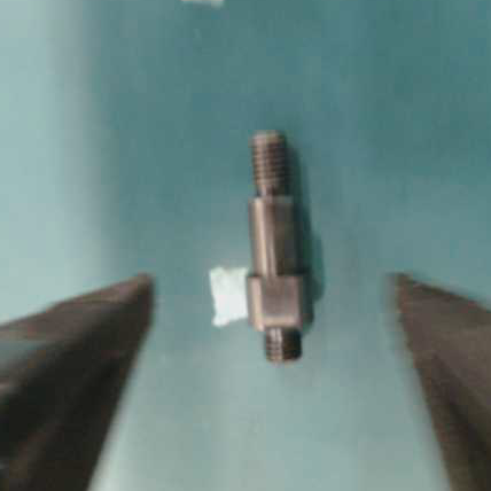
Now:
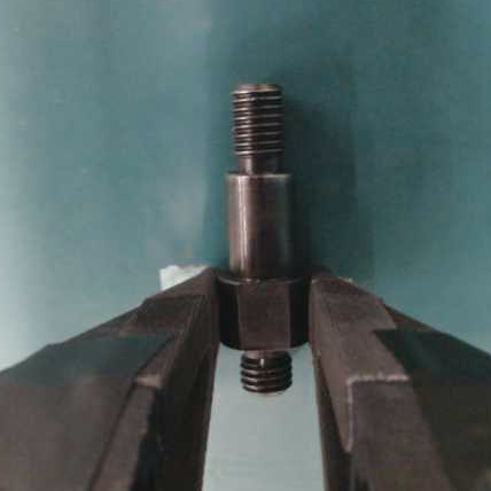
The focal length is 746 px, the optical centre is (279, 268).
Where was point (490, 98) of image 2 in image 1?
[448, 142]
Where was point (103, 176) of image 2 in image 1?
[162, 207]
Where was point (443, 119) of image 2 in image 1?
[413, 159]
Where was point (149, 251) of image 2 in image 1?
[196, 262]
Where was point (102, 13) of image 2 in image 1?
[161, 89]
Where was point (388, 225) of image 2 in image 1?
[375, 238]
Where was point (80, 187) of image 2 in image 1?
[145, 216]
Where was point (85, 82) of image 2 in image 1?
[149, 139]
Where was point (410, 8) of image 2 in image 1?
[385, 79]
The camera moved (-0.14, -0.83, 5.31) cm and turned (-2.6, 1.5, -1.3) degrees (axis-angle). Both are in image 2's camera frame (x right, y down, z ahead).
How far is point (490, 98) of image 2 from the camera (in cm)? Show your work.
Match in image 1: (448, 142)
Lens distortion: small
Corrected for the turn = (448, 142) rotated by (2.6, -1.5, 1.3) degrees = (432, 111)
Disparity in x = 432 - 490 = -58 px
Pixels from centre = 432 - 279 = 153 px
Depth = (focal length * move right - pixels from centre * move ahead) / disparity = (746 * (-0.14) - 153 * 5.31) / (-58) = (-104.44 - 812.43) / (-58) = -916.87 / (-58) = 15.8 cm
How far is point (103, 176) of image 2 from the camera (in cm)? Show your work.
Match in image 1: (162, 207)
Lens distortion: small
Corrected for the turn = (162, 207) rotated by (2.6, -1.5, 1.3) degrees = (143, 170)
Disparity in x = 143 - 103 = 40 px
Pixels from centre = 143 - 279 = -136 px
Depth = (focal length * move right - pixels from centre * move ahead) / disparity = (746 * (-0.14) - (-136) * 5.31) / 40 = (-104.44 - (-722.16)) / 40 = 617.72 / 40 = 15.4 cm
